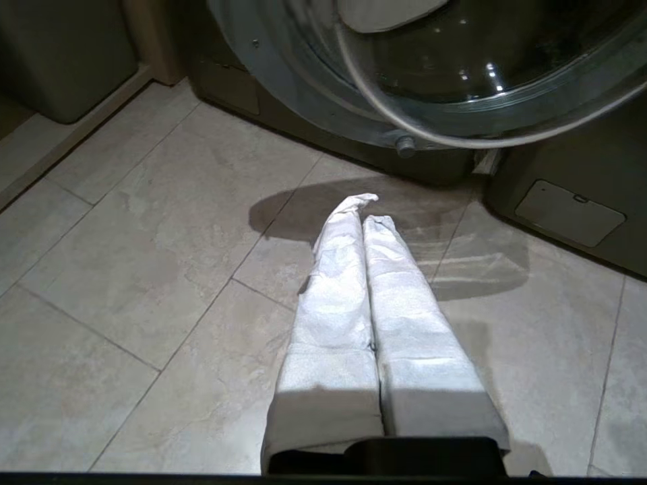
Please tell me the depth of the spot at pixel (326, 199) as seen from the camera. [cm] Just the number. 93.6
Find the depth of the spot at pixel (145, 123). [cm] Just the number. 102.8
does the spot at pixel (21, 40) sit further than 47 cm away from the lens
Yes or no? Yes.
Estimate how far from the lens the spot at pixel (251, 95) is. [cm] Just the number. 95.4
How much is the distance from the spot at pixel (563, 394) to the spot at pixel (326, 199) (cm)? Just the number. 56.6
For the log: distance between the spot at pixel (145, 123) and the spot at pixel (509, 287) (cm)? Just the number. 87.5
